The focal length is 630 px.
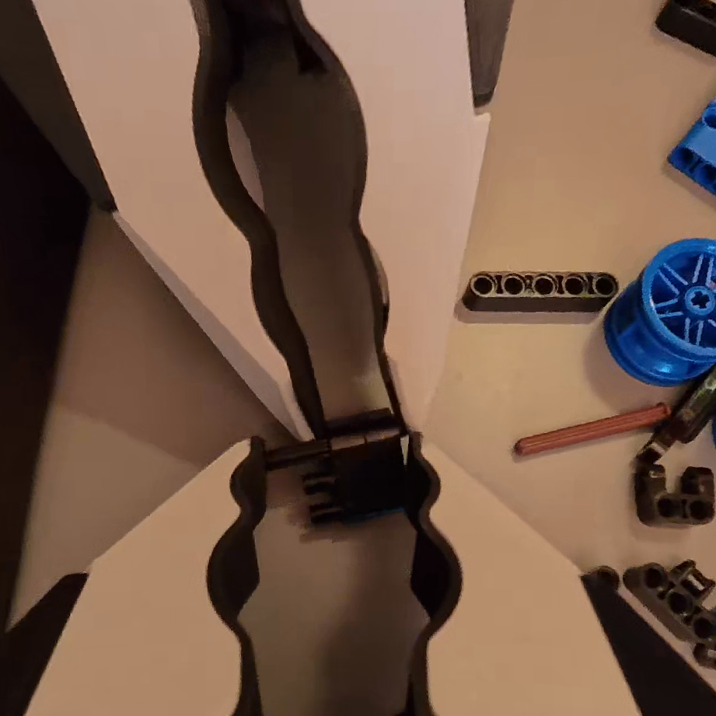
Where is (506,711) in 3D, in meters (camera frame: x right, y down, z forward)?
(0.017, 0.041, 0.065)

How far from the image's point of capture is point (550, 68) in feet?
0.693

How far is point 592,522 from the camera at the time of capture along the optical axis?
15.6cm

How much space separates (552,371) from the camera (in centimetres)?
17.2

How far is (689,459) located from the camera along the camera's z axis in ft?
0.540

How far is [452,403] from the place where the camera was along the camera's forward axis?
0.547 feet

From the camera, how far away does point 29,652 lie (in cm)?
7.1

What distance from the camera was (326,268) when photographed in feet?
0.590

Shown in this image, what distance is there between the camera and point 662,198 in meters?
0.196

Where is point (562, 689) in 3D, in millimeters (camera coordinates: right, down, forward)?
(25, 40, 68)

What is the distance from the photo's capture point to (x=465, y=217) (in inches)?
4.81
